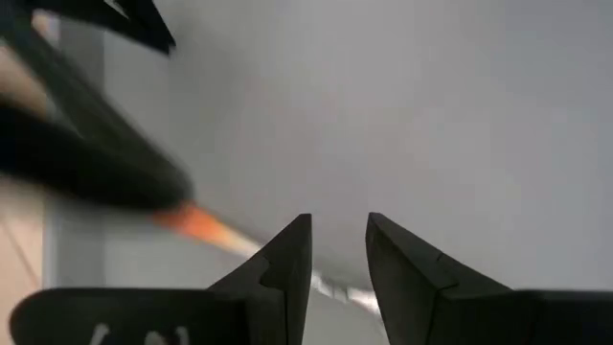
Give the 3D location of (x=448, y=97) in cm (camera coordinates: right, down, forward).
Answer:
(7.2, -4.1, 16.2)

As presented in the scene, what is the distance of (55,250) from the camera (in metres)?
0.174

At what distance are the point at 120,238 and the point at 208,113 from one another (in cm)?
9.5

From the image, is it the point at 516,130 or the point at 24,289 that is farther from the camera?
the point at 24,289

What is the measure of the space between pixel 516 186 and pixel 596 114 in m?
0.050

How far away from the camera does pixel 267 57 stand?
18.5 centimetres

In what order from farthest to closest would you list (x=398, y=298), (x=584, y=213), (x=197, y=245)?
1. (x=197, y=245)
2. (x=584, y=213)
3. (x=398, y=298)

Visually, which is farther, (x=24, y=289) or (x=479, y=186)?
(x=24, y=289)

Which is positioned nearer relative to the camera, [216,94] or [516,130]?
[516,130]

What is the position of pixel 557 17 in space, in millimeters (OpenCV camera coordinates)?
(124, -79, 154)

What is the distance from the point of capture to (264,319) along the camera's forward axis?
4.2 centimetres

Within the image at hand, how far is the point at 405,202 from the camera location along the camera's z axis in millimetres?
161

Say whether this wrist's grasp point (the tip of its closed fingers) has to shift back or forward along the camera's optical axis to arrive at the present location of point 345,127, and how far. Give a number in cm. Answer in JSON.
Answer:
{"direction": "forward", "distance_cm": 6.2}

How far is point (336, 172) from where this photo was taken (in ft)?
0.557

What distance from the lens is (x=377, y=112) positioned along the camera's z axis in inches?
6.62

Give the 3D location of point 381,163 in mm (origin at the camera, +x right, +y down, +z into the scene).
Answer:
(38, -6, 165)

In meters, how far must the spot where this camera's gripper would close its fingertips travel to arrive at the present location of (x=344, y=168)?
0.064

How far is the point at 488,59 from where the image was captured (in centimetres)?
15.9

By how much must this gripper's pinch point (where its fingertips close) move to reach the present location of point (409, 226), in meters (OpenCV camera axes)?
(0.040, 0.008, 0.050)

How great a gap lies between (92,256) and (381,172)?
0.579 ft

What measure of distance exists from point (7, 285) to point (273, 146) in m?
0.205

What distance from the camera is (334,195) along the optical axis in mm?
169

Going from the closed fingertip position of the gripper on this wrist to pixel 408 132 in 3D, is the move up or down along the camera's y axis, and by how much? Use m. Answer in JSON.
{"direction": "up", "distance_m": 0.041}

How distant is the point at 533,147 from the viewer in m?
0.151

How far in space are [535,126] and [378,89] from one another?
0.260 feet

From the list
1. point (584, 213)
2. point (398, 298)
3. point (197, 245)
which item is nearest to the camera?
point (398, 298)

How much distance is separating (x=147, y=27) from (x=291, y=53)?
8.1cm
